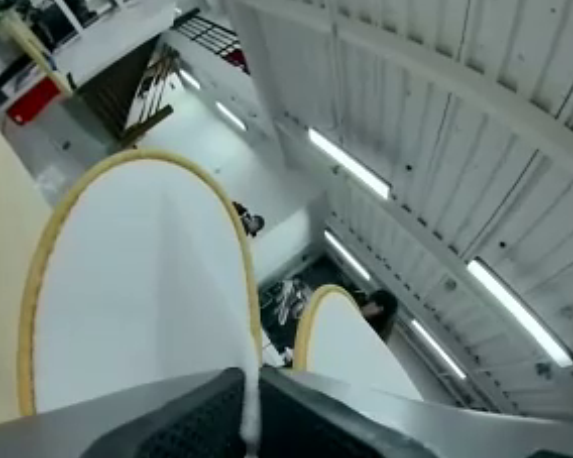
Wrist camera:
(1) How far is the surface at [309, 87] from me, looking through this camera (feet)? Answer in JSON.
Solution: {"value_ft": 12.7}
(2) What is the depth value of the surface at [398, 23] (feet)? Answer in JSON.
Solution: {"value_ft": 6.9}
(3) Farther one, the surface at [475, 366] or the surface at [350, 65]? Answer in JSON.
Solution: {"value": "surface at [475, 366]"}
